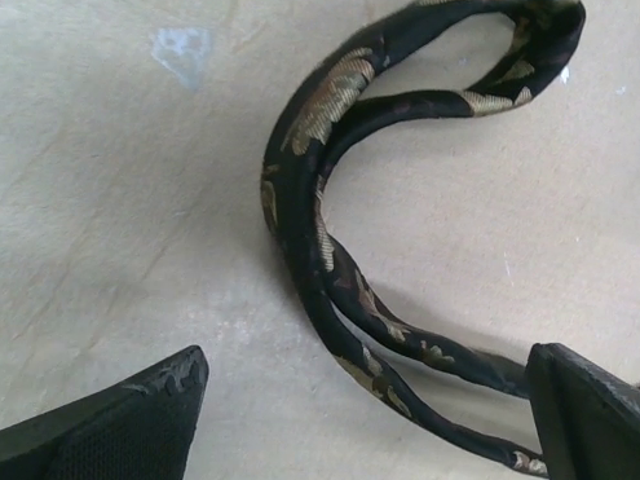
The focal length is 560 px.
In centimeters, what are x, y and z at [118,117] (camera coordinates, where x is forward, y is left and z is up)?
(16.5, 5.5, 3.4)

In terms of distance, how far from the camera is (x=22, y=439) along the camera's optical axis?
3.62 inches

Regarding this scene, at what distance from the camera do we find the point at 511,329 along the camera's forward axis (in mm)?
243

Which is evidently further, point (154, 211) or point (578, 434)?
point (154, 211)

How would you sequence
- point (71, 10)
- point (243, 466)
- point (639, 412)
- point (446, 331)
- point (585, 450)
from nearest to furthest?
point (639, 412)
point (585, 450)
point (71, 10)
point (243, 466)
point (446, 331)

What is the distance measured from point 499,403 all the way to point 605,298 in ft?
0.258

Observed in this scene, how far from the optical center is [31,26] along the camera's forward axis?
153mm

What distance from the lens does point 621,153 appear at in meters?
0.246

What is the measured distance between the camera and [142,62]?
0.538 feet

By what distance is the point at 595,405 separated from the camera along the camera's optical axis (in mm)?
104

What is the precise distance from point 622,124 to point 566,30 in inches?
3.19

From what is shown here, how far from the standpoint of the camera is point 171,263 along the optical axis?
0.587 feet

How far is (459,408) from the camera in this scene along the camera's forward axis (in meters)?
0.240

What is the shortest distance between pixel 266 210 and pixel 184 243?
27 millimetres

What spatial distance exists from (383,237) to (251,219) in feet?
0.164

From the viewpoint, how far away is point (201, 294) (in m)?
0.185

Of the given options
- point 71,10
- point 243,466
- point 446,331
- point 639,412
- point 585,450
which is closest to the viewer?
point 639,412

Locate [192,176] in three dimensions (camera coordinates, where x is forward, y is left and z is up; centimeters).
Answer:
(17.5, 3.7, 1.9)

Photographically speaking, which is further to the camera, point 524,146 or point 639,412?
point 524,146

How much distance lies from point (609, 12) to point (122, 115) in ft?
0.647

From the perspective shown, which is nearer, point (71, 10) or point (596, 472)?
point (596, 472)

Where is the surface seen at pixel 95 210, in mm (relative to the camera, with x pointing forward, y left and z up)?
(168, 62, 8)

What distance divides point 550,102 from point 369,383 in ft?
0.454
